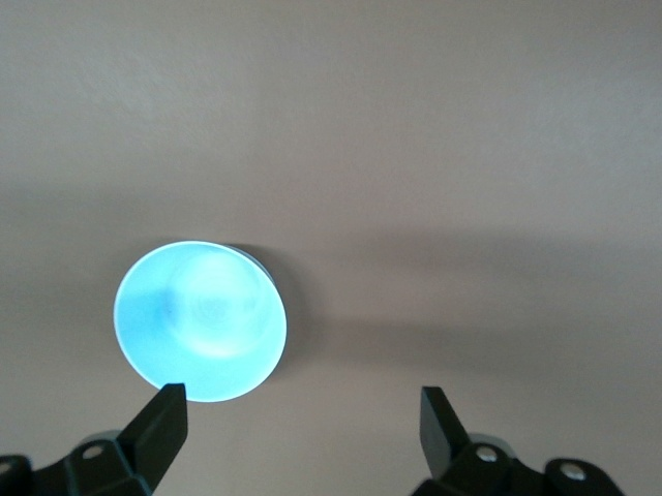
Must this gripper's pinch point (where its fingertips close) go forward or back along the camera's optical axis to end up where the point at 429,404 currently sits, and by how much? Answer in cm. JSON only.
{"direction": "back", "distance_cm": 3.2}

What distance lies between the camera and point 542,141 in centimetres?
28.9

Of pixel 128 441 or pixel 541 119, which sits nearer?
pixel 128 441

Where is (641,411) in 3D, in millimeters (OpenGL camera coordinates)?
(261, -138, -336)

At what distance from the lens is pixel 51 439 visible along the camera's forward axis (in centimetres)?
34.6

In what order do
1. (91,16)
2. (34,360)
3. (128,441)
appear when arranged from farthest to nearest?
(34,360) > (91,16) > (128,441)

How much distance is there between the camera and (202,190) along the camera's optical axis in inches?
11.76

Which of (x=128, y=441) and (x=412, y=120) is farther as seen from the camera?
(x=412, y=120)

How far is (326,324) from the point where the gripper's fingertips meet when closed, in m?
0.158

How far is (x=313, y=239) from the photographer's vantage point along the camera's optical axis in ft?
1.005

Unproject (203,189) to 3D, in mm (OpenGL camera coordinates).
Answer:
(-97, 45, -299)

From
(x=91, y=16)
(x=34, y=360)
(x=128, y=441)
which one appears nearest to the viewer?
(x=128, y=441)

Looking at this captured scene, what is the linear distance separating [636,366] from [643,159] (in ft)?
0.552

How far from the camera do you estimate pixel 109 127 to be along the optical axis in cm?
28.9

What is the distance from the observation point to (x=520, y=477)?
10.1 cm

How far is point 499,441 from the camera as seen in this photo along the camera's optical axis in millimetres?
343

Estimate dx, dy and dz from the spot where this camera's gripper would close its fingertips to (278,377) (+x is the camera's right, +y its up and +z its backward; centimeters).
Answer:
(-3.5, -4.7, -16.8)

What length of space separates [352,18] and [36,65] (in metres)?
0.224

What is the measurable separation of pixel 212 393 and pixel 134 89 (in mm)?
227

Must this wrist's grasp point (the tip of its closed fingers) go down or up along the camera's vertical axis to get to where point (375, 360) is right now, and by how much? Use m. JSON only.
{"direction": "down", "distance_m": 0.031}

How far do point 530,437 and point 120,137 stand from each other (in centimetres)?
41.0

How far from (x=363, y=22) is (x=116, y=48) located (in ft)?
0.569

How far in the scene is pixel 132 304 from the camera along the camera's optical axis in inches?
11.23

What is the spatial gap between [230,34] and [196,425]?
0.312m

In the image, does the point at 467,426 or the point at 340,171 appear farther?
the point at 467,426

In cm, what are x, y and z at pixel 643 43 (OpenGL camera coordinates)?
(21.4, 14.2, -27.5)

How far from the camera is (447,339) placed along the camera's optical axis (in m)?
0.323
